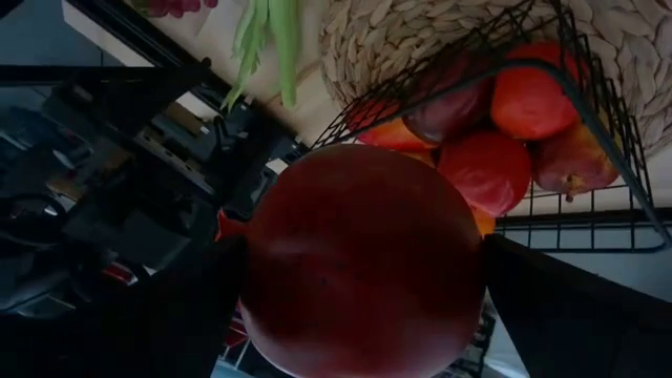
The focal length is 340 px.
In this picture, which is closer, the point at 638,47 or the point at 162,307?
the point at 162,307

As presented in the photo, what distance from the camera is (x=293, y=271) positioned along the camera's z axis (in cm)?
9.3

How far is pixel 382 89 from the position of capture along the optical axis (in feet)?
1.310

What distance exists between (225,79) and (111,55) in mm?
263

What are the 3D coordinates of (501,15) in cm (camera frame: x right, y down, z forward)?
(13.3, -14.5, 27.5)

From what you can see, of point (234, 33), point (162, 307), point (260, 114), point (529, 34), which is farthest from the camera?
point (260, 114)

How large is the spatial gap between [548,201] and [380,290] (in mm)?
491

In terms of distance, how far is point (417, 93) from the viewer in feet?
0.998

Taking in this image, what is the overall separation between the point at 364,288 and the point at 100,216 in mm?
205

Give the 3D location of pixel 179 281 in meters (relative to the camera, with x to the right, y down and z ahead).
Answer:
(-0.033, 0.019, 0.071)

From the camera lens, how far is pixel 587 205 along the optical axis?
45.7 centimetres

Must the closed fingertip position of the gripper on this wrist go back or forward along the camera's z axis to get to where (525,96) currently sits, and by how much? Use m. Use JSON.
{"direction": "forward", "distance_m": 0.144}

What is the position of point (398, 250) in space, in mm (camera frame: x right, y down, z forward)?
(16, 16, 91)

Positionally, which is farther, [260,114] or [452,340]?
[260,114]

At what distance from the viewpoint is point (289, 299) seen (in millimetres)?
94

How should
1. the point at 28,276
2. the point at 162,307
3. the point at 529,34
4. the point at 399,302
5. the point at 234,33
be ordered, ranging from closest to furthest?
the point at 162,307, the point at 399,302, the point at 28,276, the point at 529,34, the point at 234,33

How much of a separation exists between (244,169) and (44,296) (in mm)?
171

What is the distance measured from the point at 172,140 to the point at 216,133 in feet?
1.094

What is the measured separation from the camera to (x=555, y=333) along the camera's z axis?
0.075m

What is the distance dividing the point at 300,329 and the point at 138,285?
0.043m

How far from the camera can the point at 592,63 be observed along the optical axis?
0.278m

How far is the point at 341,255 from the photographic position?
3.58 inches

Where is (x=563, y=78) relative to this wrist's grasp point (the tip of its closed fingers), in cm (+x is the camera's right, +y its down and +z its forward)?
(10.5, -7.8, 6.3)

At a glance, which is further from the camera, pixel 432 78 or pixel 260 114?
pixel 260 114

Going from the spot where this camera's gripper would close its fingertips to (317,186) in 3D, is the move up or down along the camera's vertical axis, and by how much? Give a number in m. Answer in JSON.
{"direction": "up", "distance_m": 0.021}

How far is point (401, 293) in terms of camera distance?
91mm

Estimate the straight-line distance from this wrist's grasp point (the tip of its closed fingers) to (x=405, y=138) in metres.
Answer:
0.282
